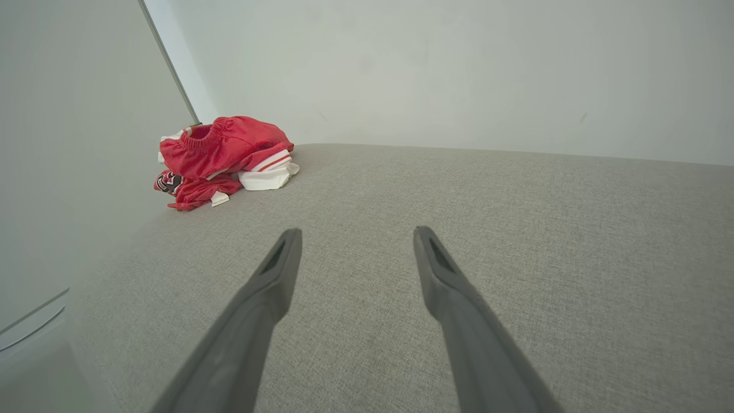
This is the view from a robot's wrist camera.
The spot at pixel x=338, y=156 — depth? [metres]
Estimated at 0.490 m.

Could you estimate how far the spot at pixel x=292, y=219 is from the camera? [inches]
I'd say 12.9 in.

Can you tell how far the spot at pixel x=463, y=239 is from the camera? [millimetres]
The depth is 240 mm.

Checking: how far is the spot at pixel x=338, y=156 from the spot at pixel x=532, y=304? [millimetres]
Close to 392 mm.

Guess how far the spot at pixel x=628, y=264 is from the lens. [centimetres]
Roughly 18.6 cm.

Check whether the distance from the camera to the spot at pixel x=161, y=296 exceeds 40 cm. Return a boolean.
false

